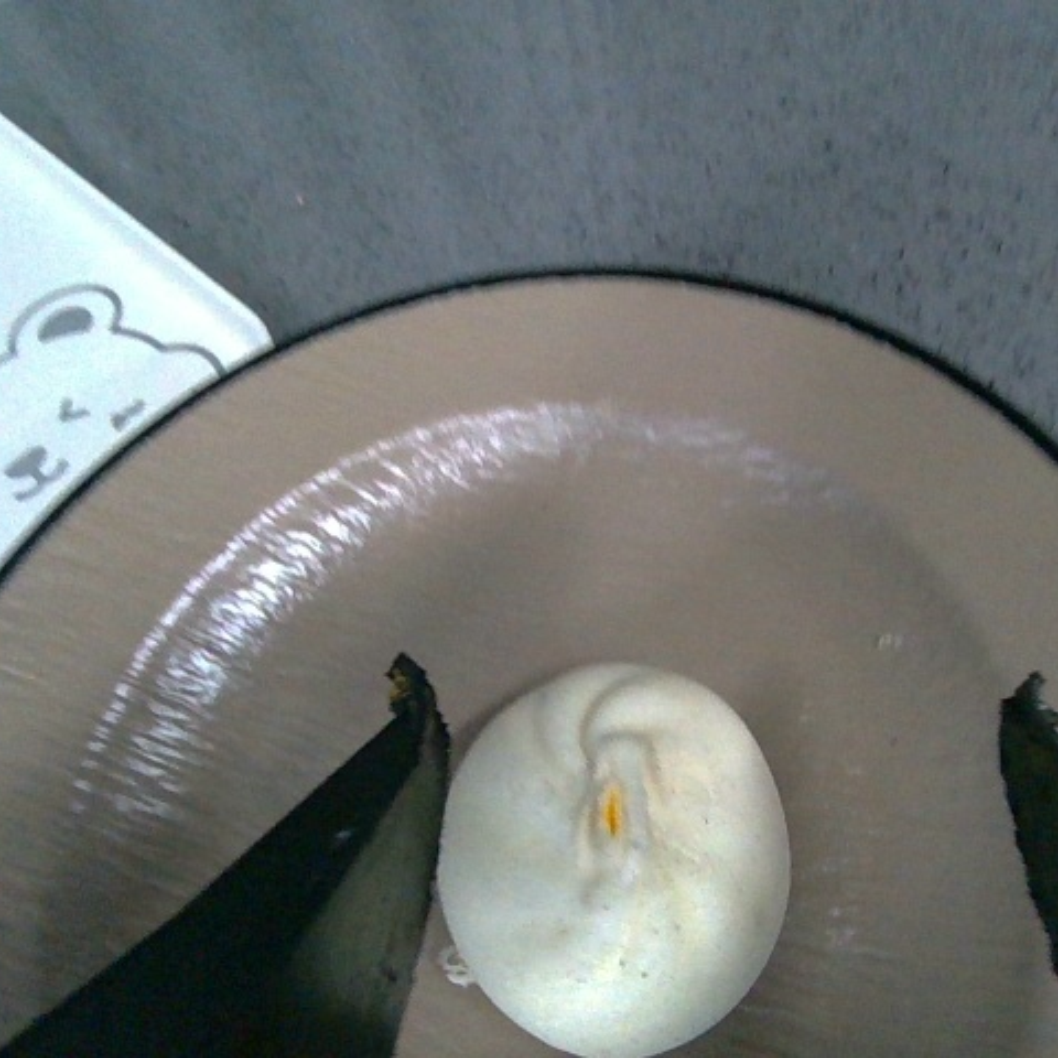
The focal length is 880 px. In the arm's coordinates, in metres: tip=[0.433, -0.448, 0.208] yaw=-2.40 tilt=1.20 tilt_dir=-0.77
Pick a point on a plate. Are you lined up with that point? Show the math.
Plate: pixel (508, 483)
Spot straight below the gripper: (723, 822)
Error right in the image ~ -0.043 m
Error up in the image ~ 0.082 m
Image right, in the arm's axes = (cos(yaw), sin(yaw)) = (cos(-2.40), sin(-2.40)) = (-0.737, -0.675)
Image up, in the arm's axes = (-sin(yaw), cos(yaw)) = (0.675, -0.737)
Move = error right * image right + error up * image up = -0.043 * (-0.737, -0.675) + 0.082 * (0.675, -0.737) = (0.087, -0.031) m
New position = tip + move = (0.433, -0.448) + (0.087, -0.031) = (0.520, -0.479) m
Distance to move = sqrt(0.087**2 + (-0.031)**2) = 0.092 m
Lined up (within 0.02 m)? 0.092 >= 0.02, so no
